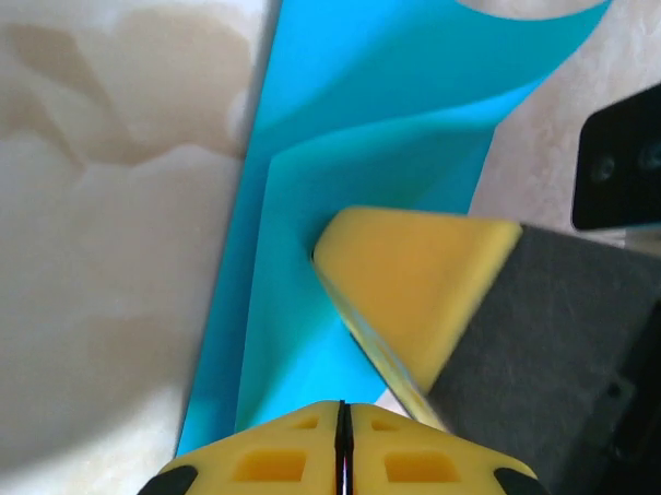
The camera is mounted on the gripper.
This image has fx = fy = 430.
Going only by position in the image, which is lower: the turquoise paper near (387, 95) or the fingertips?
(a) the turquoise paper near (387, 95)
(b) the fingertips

b

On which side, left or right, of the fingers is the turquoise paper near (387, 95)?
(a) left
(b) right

b

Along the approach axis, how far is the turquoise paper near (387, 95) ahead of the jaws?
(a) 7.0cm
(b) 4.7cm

b

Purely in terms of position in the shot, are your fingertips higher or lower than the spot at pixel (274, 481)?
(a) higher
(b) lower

a

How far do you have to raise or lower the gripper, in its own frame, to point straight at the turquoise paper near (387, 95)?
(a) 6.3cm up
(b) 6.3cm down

a

